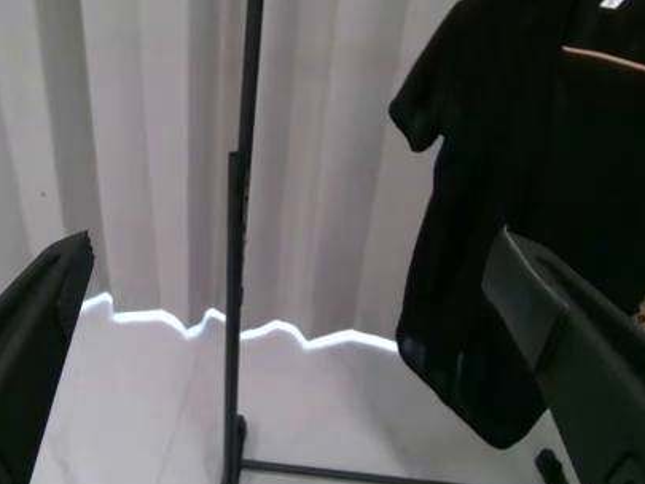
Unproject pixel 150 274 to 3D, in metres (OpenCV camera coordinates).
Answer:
(-0.459, 0.088, 1.329)

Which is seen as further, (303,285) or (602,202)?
(303,285)

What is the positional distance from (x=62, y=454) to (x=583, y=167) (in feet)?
3.607

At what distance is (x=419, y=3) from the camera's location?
104.2 centimetres

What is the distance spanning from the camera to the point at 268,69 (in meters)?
1.102

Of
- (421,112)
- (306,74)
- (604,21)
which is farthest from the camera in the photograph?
(306,74)

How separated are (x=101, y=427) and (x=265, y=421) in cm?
38.6

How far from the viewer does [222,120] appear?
3.797 feet

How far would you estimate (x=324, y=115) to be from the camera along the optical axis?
1134mm

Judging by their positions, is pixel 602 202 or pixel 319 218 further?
pixel 319 218

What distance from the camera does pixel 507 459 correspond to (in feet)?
4.121

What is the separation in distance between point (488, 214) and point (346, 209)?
0.463 m

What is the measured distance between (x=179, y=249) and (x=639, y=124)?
3.193 feet

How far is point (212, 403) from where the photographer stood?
1.242 m

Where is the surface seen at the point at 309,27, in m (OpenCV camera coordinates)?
(-0.029, -0.430, 1.058)

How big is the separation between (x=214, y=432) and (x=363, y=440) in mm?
354

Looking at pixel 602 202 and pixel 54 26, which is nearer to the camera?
pixel 602 202

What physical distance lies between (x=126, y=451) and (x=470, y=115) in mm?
954

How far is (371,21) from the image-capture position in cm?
105.1

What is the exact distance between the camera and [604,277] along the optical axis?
70.0 cm

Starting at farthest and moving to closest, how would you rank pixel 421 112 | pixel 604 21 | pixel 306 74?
pixel 306 74 → pixel 421 112 → pixel 604 21

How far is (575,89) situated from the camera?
68.0cm

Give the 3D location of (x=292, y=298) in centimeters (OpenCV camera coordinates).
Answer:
(-8.4, 15.3, 137.9)
